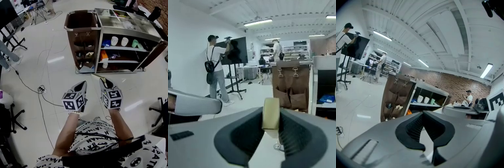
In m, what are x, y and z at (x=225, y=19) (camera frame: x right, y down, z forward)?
(-1.244, -2.543, 2.929)

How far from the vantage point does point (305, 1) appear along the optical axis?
144.0cm

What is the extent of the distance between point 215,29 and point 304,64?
3.34 metres

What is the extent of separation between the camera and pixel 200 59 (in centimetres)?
241.2

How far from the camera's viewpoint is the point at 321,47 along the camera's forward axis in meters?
3.14

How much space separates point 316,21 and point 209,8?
4.47 m

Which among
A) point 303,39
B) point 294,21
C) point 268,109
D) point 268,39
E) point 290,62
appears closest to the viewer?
point 268,109

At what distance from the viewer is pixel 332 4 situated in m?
1.15

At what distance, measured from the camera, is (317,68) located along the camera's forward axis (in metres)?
0.37

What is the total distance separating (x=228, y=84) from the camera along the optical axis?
3.46m

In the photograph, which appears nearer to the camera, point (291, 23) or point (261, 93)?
point (261, 93)

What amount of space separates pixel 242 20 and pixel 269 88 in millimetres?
3156

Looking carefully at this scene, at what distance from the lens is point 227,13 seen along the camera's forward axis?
251.2 centimetres

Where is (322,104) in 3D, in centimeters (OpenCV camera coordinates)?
(42.6, 14.8, 42.5)

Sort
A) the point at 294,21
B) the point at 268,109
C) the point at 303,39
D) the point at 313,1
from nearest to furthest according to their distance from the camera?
the point at 268,109 → the point at 313,1 → the point at 294,21 → the point at 303,39

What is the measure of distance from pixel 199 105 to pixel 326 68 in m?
0.52

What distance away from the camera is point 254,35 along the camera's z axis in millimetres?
4385

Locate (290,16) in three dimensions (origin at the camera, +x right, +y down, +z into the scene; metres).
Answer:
(1.423, -2.697, 2.467)

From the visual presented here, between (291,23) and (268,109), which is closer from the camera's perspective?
(268,109)

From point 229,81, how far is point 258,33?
119.64 inches

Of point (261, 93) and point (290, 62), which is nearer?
point (290, 62)

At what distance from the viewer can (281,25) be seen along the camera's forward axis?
3504 millimetres

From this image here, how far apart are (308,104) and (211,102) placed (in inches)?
21.79
